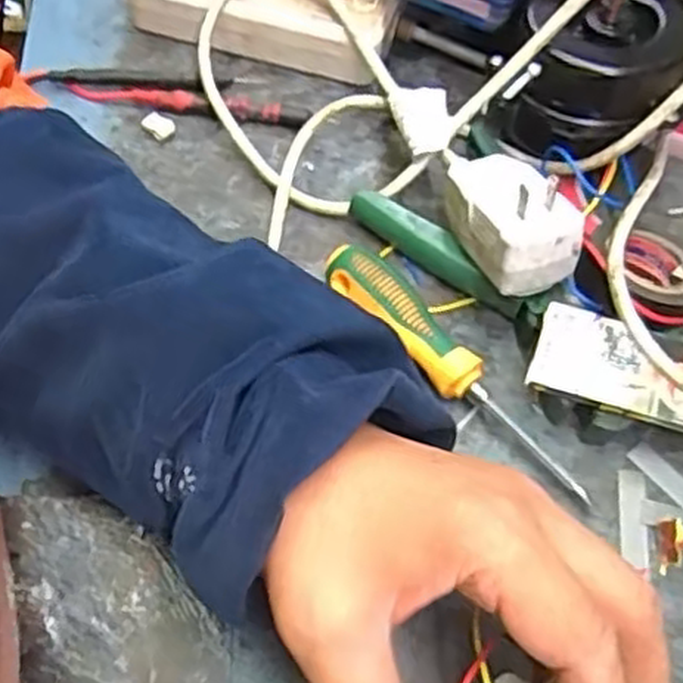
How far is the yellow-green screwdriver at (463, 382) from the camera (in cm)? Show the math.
Edges: (333, 251), (592, 505)
Physical size across the view ≈ 16.0 cm
Apparent size = √((592 − 333)² + (505 − 251)²) = 363 px
Focal length ≈ 860 px
Depth = focal length × physical size ÷ apparent size = 860 × 16.0 ÷ 363 = 37.9 cm
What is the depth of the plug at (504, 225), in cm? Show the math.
Edges: (510, 155), (510, 298)
Physical size across the view ≈ 6.3 cm
Apparent size = 298 − 155 = 143 px
Depth = focal length × physical size ÷ apparent size = 860 × 6.3 ÷ 143 = 37.9 cm
